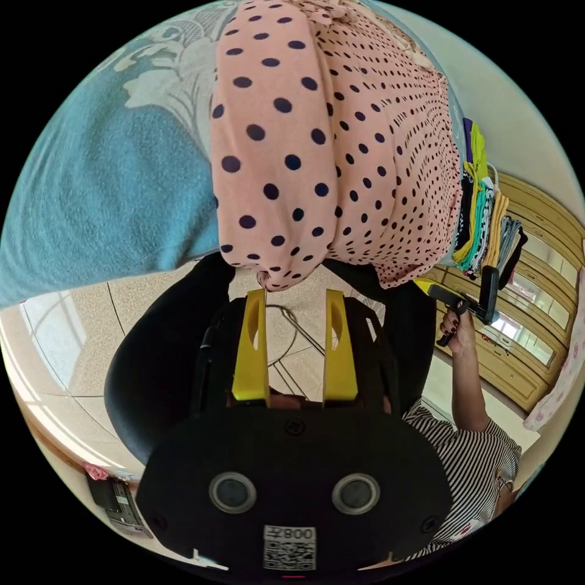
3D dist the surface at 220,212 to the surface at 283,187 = 2.8 cm.
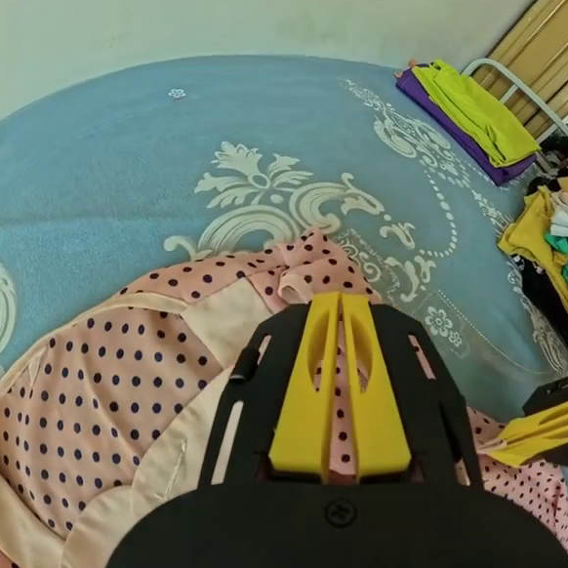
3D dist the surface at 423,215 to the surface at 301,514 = 34.4 cm.
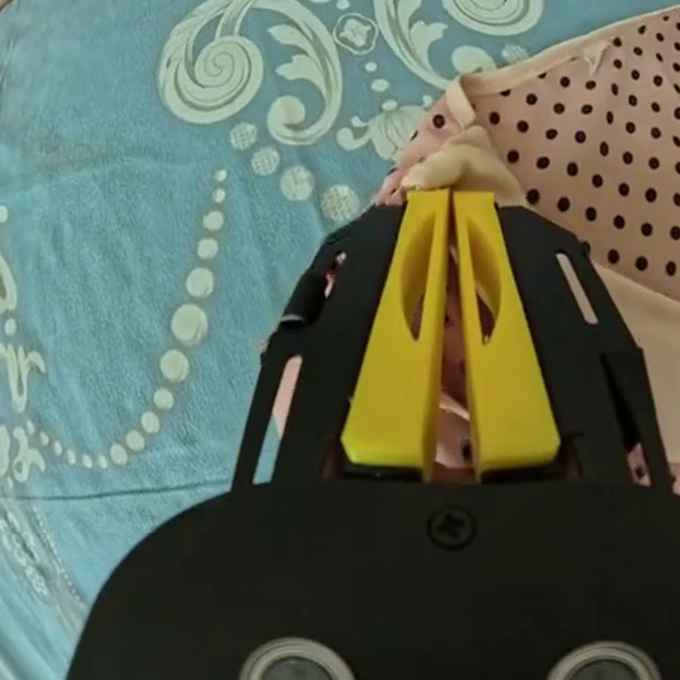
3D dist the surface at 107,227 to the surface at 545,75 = 23.4 cm.
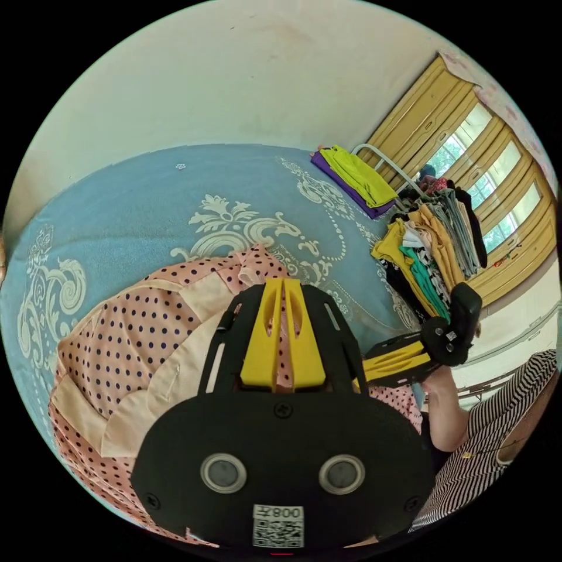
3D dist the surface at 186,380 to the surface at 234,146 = 58.3 cm.
